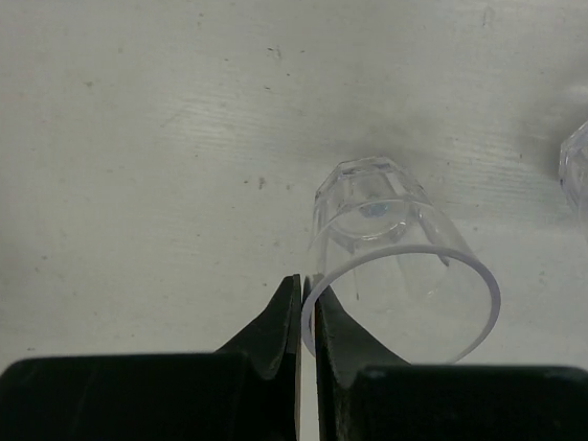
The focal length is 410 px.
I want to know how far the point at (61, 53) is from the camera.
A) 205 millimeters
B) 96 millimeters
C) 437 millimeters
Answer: A
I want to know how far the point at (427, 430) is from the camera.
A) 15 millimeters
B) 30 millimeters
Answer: B
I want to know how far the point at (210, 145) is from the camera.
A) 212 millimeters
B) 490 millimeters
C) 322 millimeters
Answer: A
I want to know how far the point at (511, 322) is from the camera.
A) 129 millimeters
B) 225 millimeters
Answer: B
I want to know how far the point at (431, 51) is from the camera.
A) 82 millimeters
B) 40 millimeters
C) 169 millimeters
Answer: C
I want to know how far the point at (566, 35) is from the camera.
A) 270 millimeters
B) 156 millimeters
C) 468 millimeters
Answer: B
